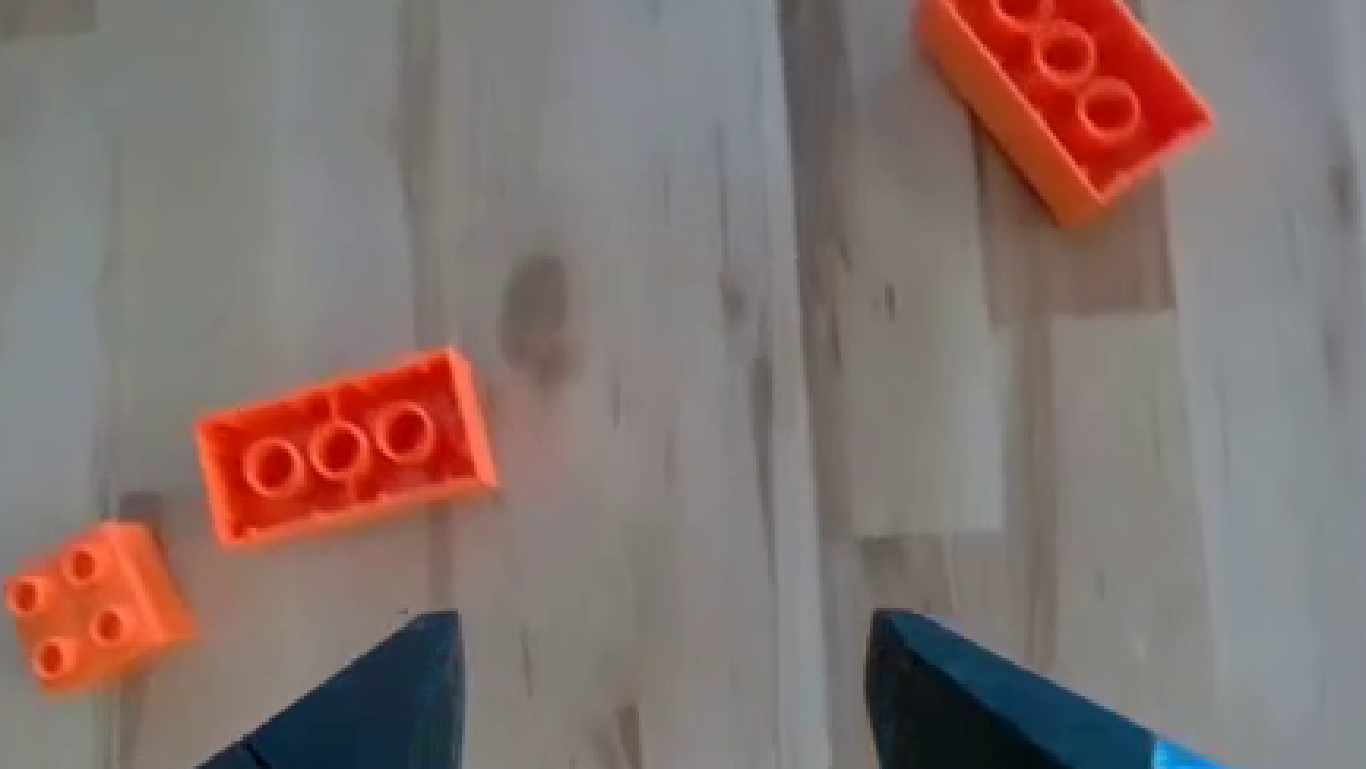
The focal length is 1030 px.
<question>Can I get the width of the longer orange-red block seen at x=358, y=447? Report lengths in cm. A rough figure will do.</question>
<answer>3</answer>
<question>real length of the longer orange-red block seen at x=358, y=447? Report lengths in cm. A rough figure will do.</question>
<answer>7</answer>
<question>How far is the longer orange block seen at x=1082, y=99 away from the longer orange-red block seen at x=358, y=447? Report lengths in cm. A rough figure will do.</question>
<answer>18</answer>
